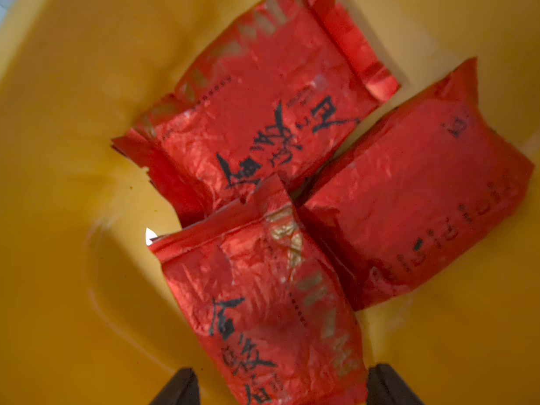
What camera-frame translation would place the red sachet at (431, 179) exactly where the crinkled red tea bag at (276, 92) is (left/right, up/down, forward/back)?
Left 5.9 cm; up 2.9 cm; back 0.4 cm.
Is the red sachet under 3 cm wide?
No.
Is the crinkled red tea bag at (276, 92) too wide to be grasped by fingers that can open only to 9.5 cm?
No.
